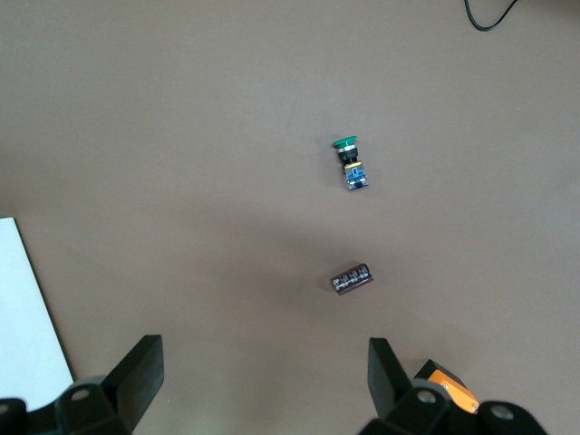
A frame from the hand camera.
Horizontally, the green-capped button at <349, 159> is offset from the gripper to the right.
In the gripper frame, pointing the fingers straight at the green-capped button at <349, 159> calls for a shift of 100 mm to the right and 107 mm up.
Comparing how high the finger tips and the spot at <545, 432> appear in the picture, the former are higher.
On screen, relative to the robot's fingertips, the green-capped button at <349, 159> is higher.
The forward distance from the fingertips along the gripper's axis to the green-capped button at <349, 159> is 378 mm.
